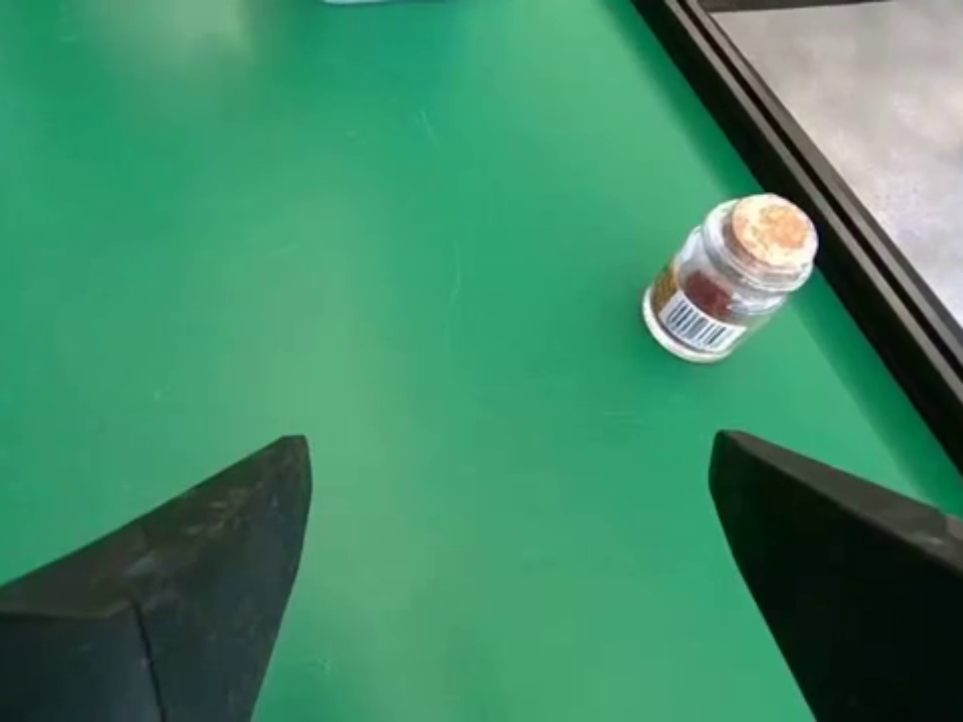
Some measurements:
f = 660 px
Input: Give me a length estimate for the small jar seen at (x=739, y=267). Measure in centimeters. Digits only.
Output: 6.5
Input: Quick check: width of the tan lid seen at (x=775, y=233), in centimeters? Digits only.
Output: 2.7
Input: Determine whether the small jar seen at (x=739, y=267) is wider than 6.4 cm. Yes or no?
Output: No.
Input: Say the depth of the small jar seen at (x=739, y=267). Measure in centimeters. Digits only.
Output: 21.2
